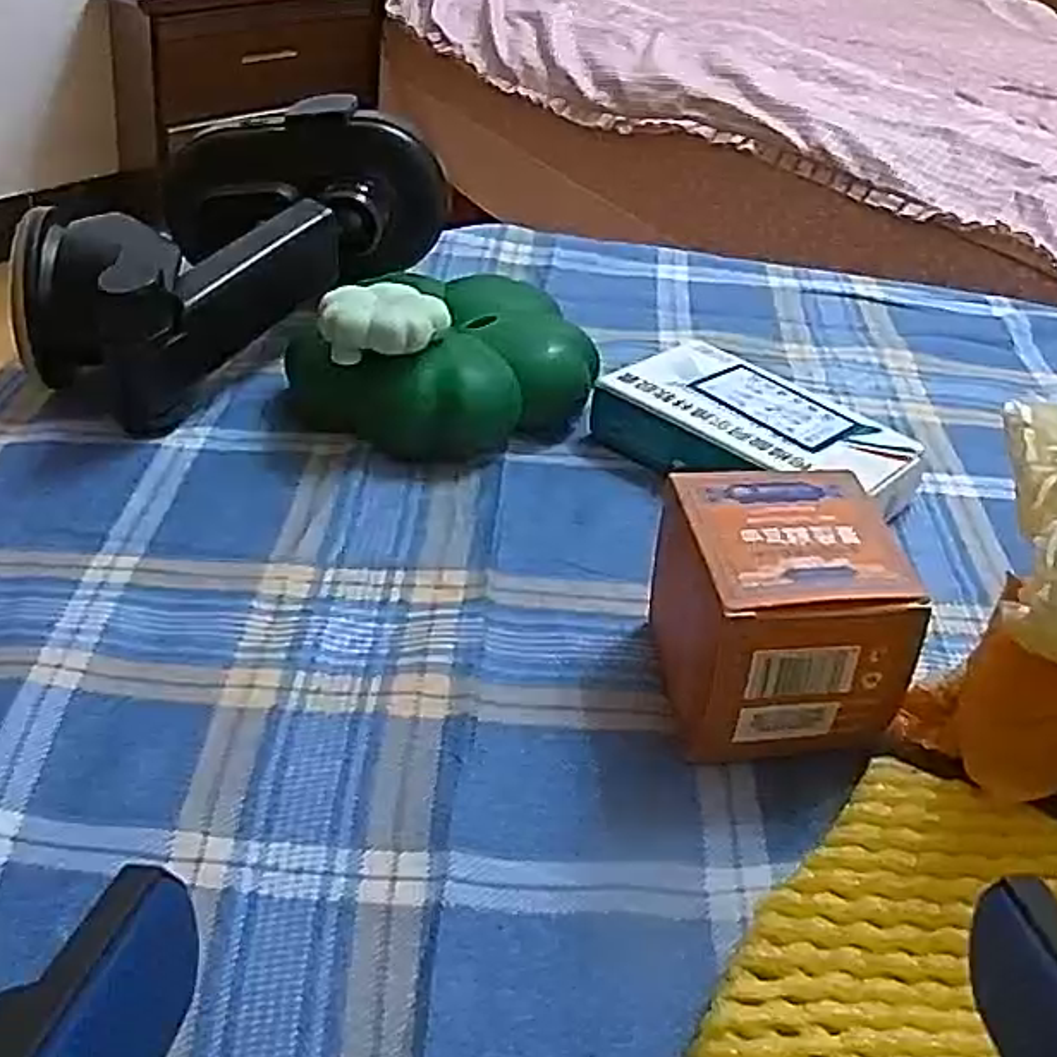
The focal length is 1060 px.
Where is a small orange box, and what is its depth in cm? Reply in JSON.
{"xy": [782, 614], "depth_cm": 19.5}
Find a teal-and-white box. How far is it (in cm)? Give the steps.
Pixel: (755, 423)
Edges: (597, 390), (921, 454)
Apparent size = √((921 - 597)² + (454 - 390)²) = 330 px
True size ≈ 9.6 cm
Distance = focal length × true size / apparent size = 1060 × 9.6 / 330 = 30.8 cm
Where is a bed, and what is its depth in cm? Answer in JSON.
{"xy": [1033, 140], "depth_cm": 97.2}
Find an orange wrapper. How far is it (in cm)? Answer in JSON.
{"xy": [1033, 726], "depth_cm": 20.0}
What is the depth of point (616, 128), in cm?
121.2
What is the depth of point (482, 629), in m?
0.247
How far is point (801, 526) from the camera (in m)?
0.213
